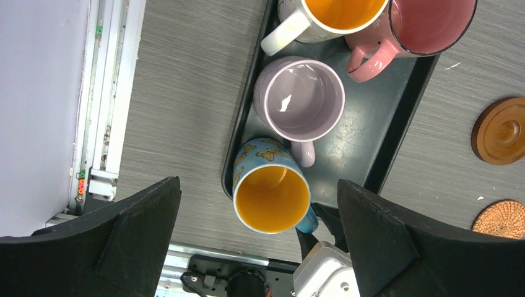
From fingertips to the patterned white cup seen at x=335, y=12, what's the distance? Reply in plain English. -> Distance from the fingertips to the patterned white cup seen at x=335, y=12: 286 millimeters.
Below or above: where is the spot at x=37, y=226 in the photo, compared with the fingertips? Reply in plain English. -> The spot at x=37, y=226 appears below the fingertips in the photo.
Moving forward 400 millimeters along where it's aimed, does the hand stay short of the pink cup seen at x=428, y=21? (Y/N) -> N
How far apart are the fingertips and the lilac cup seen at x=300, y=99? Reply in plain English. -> The distance from the fingertips to the lilac cup seen at x=300, y=99 is 244 millimeters.
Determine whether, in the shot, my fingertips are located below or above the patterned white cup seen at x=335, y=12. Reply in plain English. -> In the shot, the fingertips are below the patterned white cup seen at x=335, y=12.
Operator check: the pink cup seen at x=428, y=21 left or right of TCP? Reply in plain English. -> To reach the pink cup seen at x=428, y=21, the hand has to go right.
